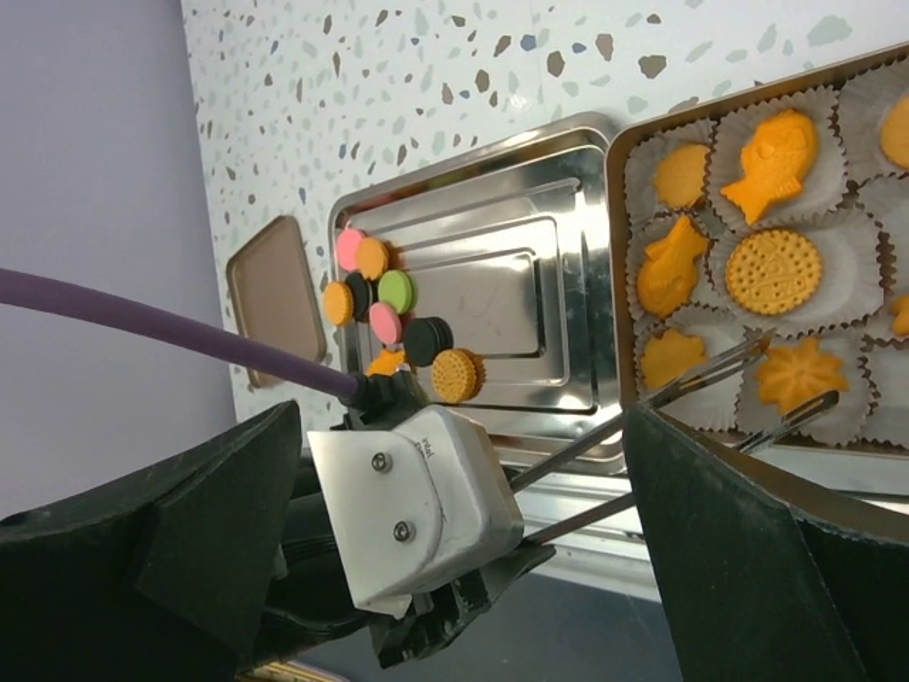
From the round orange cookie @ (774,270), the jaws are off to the left as seen in the photo.
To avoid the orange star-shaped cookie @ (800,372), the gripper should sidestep left.
